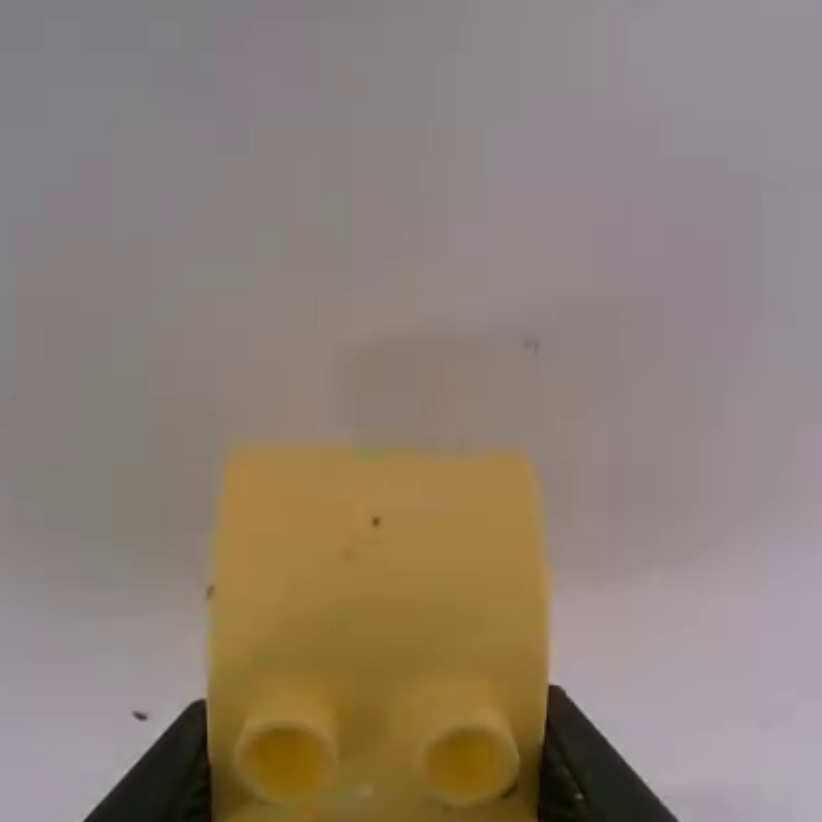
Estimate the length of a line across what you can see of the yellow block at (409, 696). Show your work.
Actual size ≈ 3.2 cm
Edge pixels: (208, 696), (545, 696)
Apparent size = 545 − 208 = 337 px
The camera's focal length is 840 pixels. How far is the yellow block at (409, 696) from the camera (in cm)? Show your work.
Distance = focal length × actual size ÷ apparent size = 840 × 3.2 ÷ 337 = 8.0 cm
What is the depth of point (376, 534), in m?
0.082
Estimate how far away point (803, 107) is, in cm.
9.6
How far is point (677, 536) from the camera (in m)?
0.126
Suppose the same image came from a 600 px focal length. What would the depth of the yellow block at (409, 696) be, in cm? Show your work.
Distance = focal length × actual size ÷ apparent size = 600 × 3.2 ÷ 337 = 5.7 cm
